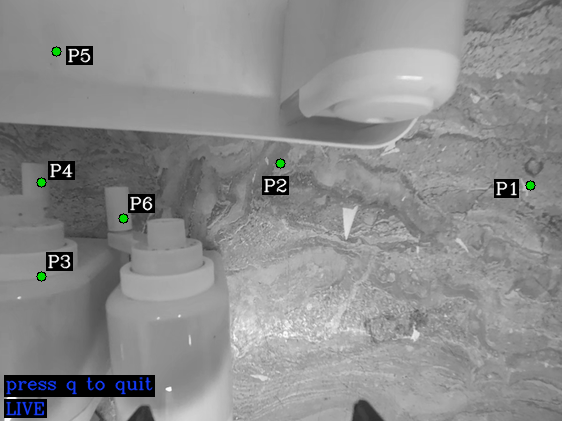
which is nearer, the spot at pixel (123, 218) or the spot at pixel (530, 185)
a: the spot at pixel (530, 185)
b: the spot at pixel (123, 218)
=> b
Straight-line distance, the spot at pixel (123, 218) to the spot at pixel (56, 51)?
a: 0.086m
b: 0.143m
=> a
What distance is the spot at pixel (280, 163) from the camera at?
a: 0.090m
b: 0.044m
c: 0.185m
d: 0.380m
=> c
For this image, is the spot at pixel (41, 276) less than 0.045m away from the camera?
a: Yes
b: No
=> b
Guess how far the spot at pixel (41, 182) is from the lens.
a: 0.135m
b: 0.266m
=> a
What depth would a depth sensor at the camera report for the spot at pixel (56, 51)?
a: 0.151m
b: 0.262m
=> a
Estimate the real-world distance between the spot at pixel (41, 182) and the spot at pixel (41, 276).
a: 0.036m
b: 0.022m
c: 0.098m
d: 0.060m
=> d
